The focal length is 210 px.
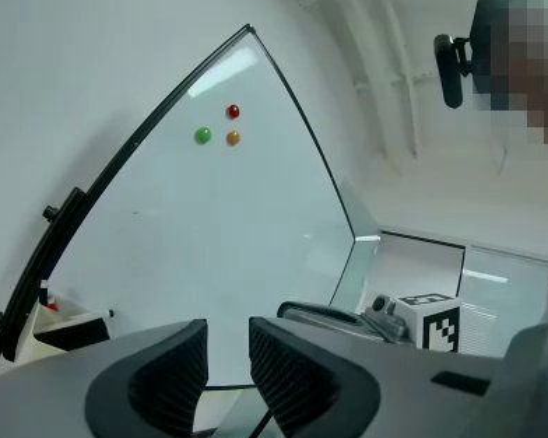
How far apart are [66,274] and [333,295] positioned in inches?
46.24

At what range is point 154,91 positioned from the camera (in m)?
0.58

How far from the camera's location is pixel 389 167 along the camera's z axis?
249.5cm

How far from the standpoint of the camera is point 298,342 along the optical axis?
85 millimetres

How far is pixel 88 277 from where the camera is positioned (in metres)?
0.25

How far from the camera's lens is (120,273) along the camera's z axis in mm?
291

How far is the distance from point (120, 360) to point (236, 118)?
19.09 inches

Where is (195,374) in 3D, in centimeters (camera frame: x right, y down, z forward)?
(-3.5, 7.8, 8.5)

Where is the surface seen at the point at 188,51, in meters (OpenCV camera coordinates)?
(-0.305, -0.675, 0.656)

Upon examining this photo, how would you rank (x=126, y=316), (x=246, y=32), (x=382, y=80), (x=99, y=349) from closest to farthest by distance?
(x=99, y=349), (x=126, y=316), (x=246, y=32), (x=382, y=80)

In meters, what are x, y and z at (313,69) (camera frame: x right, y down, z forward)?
(0.341, -1.101, 1.408)

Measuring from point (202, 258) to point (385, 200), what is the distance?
241.1cm

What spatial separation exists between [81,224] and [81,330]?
0.519 ft

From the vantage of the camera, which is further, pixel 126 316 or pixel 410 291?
pixel 410 291

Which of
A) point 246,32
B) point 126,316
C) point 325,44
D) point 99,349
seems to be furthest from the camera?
point 325,44

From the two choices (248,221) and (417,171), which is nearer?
(248,221)

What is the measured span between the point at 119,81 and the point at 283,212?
67.1 centimetres

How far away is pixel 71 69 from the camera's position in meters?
0.35

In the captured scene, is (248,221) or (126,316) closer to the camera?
(126,316)

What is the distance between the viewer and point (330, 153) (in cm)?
167.1

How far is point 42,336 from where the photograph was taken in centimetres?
14.1

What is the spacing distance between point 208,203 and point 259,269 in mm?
260

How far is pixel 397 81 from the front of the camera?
1787mm
